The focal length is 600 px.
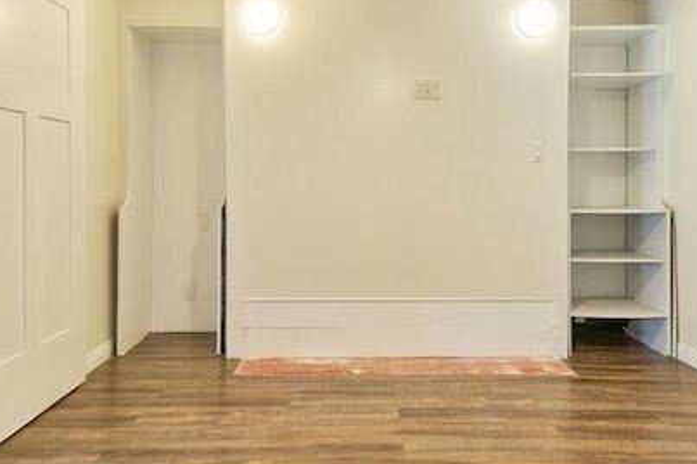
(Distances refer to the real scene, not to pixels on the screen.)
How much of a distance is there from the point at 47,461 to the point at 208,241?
82.2 inches

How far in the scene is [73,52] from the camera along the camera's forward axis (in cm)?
293

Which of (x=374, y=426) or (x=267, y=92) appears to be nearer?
(x=374, y=426)

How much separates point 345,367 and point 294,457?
113 centimetres

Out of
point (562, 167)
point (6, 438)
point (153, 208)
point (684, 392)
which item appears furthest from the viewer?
point (153, 208)

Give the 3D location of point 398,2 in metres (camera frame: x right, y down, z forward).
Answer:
(0.30, -1.36, 3.49)

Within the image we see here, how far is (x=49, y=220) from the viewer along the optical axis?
2749mm

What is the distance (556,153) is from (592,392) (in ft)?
4.55

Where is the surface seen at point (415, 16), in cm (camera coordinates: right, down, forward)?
(40, -128, 349)

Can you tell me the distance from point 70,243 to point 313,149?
1412mm

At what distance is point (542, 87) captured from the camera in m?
3.51

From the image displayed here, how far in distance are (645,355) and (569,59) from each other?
1.95 meters

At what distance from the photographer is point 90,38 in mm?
3395

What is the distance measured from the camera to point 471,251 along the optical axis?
3588 millimetres

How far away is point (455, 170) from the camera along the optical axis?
11.7 feet

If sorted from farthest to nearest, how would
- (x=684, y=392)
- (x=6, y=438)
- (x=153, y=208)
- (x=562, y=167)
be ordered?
(x=153, y=208) > (x=562, y=167) > (x=684, y=392) > (x=6, y=438)

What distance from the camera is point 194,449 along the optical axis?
239 centimetres

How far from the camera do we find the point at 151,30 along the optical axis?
3846mm

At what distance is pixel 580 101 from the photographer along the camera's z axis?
4071mm

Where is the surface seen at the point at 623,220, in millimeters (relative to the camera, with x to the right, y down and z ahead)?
(1922, -80, 4123)

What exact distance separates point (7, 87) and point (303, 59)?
1.62 metres

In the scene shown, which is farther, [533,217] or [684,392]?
[533,217]

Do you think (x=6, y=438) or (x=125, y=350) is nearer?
(x=6, y=438)
